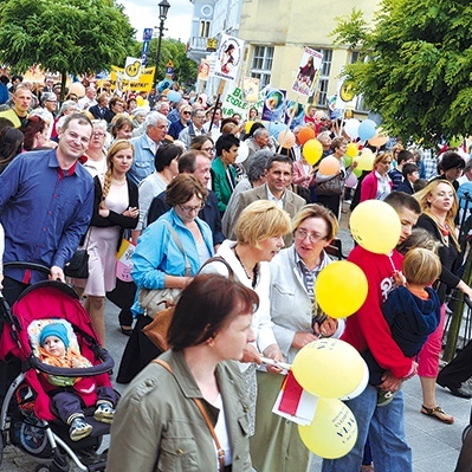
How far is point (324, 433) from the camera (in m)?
3.734
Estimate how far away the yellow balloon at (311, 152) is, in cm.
1132.8
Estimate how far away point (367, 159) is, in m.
13.945
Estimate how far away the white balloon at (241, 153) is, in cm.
1044.5
